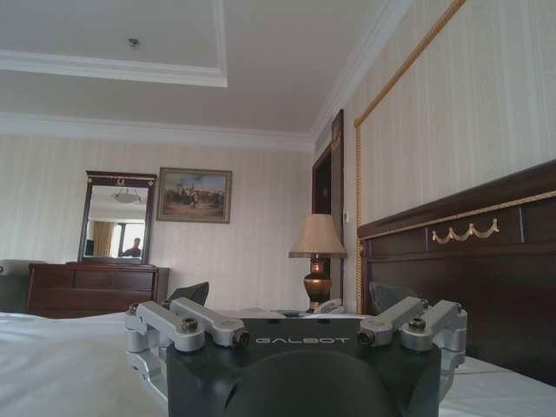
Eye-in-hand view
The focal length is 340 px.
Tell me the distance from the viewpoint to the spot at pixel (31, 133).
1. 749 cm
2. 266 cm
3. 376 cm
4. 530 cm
3
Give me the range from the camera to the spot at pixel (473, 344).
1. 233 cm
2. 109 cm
2
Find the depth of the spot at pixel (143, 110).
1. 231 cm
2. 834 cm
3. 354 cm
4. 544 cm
3
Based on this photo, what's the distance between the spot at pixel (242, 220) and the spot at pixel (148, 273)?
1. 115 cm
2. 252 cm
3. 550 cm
1
